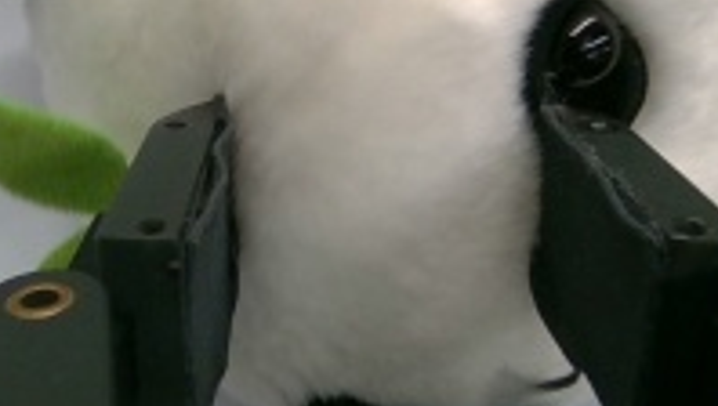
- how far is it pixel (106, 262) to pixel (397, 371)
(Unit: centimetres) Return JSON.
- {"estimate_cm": 6.1}
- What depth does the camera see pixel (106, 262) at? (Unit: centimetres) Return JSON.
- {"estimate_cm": 6.9}
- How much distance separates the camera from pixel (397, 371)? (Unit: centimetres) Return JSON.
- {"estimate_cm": 11.9}
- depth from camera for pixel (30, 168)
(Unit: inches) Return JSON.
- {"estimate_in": 4.7}
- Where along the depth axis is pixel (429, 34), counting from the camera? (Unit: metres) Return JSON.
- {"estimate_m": 0.102}
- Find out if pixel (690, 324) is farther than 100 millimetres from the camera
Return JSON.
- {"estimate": false}
